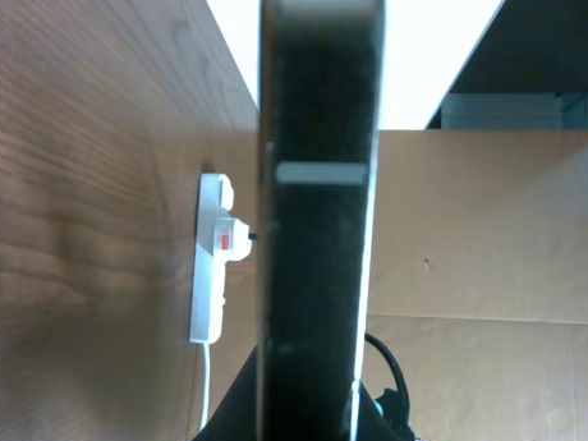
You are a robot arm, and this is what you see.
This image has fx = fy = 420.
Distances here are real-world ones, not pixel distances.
The distance separating point <476, 192> and point <403, 211> is roughly 16 cm.
The distance from the camera to point <459, 413> is 85 cm.
The range from the camera to point <476, 192> is 90 cm.
The camera is separated from point <99, 175> by 30 cm.
When point <119, 148> and point <403, 211> are compared by camera distance, the farther is point <403, 211>.
Point <136, 404> and point <119, 148> sit about 22 cm from each other.
